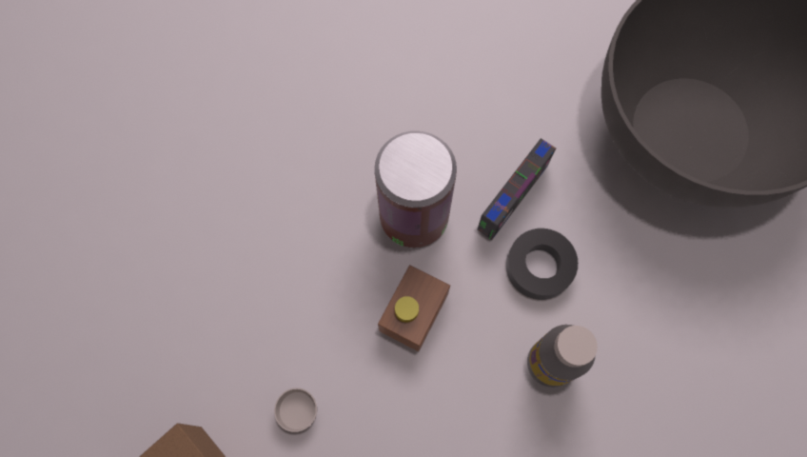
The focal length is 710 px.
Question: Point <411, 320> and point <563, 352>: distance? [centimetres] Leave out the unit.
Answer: 14

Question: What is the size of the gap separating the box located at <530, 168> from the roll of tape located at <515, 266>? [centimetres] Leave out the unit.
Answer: 2

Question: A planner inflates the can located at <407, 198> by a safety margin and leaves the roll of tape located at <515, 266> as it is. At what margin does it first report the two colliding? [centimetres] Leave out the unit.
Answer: 6

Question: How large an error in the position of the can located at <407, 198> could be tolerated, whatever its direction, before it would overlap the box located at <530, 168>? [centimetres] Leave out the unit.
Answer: 3

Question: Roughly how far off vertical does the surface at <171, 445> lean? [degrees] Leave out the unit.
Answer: 90

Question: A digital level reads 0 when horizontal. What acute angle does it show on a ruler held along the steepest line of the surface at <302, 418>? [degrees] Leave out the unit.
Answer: 0

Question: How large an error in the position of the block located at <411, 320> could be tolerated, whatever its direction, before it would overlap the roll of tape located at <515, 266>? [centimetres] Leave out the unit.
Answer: 6

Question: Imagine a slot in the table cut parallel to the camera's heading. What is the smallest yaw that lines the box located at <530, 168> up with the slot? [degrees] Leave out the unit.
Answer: 38

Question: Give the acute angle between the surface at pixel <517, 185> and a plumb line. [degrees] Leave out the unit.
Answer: 90

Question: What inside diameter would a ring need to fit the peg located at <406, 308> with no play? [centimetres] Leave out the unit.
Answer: 2

